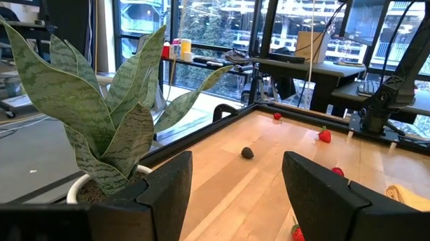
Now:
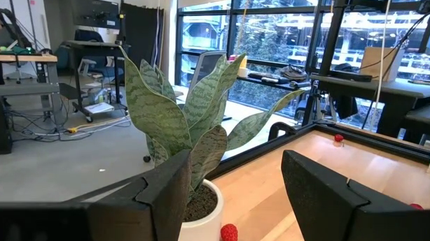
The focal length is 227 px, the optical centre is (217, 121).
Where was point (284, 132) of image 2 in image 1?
[228, 113]
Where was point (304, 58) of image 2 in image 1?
[247, 42]
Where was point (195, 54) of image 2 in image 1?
[135, 38]
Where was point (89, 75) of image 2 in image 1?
[4, 61]
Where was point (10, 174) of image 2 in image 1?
out of view
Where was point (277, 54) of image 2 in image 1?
[222, 38]
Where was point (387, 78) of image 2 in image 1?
[317, 60]
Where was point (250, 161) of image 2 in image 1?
[194, 144]
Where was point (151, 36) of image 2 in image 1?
[83, 17]
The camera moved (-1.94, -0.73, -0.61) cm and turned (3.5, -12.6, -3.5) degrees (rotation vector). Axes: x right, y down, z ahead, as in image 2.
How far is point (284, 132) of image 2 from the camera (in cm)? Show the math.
Match in image 1: (228, 113)
Lens distortion: small
Corrected for the turn = (228, 113) rotated by (-3.5, 12.6, 3.5) degrees = (279, 129)
Shift in x = 279 - 284 = -5 px, too small to triangulate
Depth ≈ 72.0 cm
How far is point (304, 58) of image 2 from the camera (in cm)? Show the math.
Match in image 1: (247, 42)
Lens distortion: small
Corrected for the turn = (247, 42) rotated by (-3.5, 12.6, 3.5) degrees = (304, 57)
Shift in y = 57 - 58 = -1 px, too small to triangulate
Depth ≈ 335.9 cm
